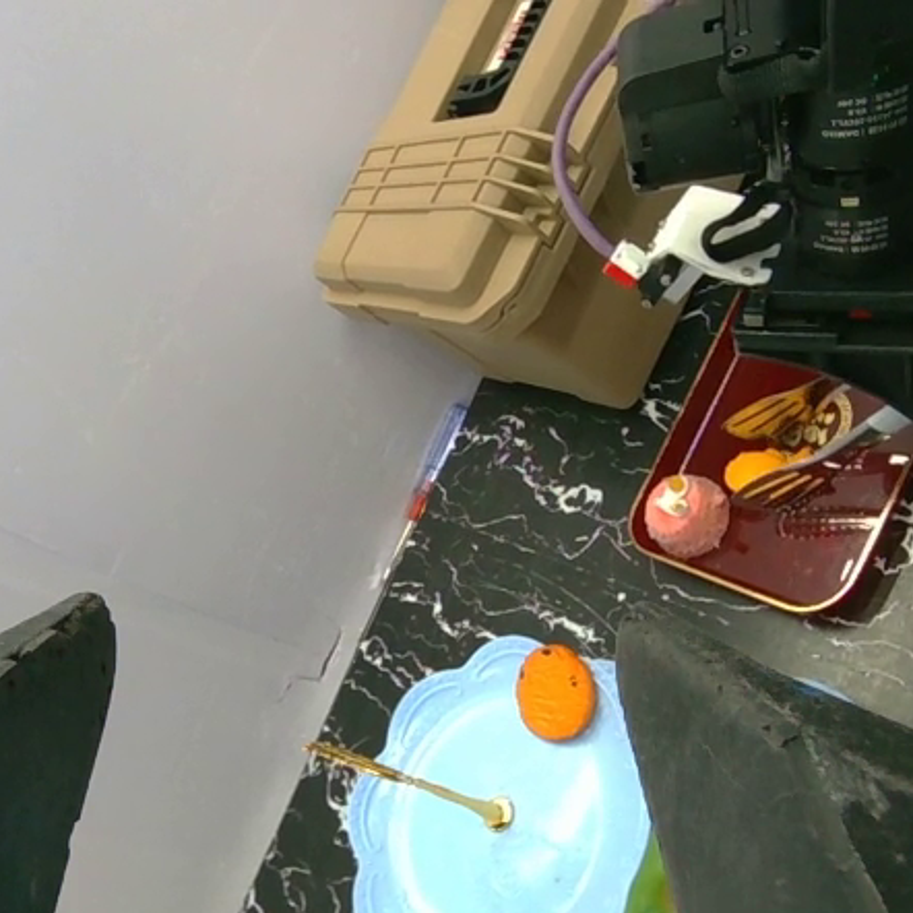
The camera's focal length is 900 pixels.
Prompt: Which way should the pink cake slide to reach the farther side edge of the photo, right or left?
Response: left

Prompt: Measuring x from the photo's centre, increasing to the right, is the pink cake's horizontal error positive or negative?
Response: positive

